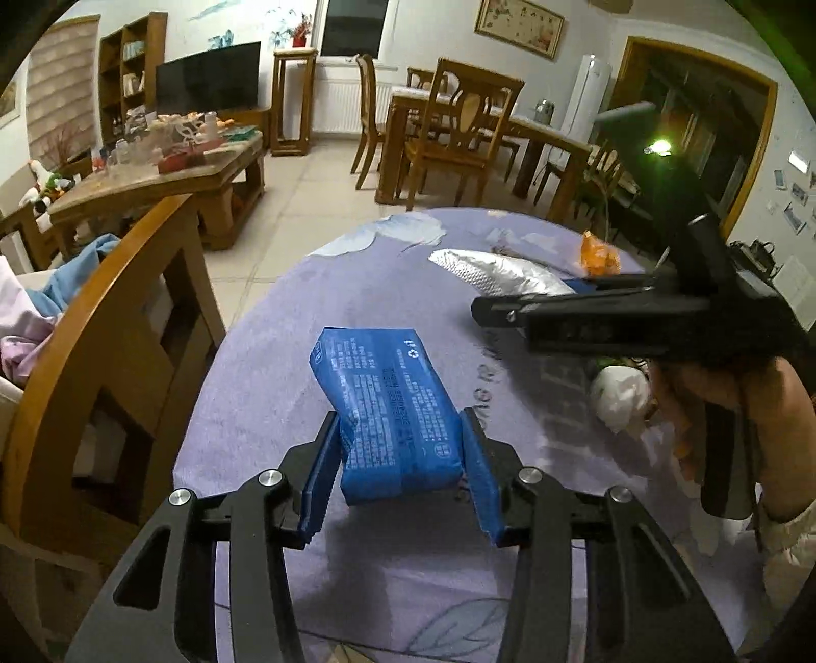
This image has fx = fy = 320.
(1) Please work out how wide the blue tissue pack is. Round it.
Solution: 0.04 m
(2) If you measured straight from the blue tissue pack at pixel column 401, row 427 to the white tissue at pixel column 618, row 392 with a ruler, what would you get? Round it.
Solution: 0.12 m
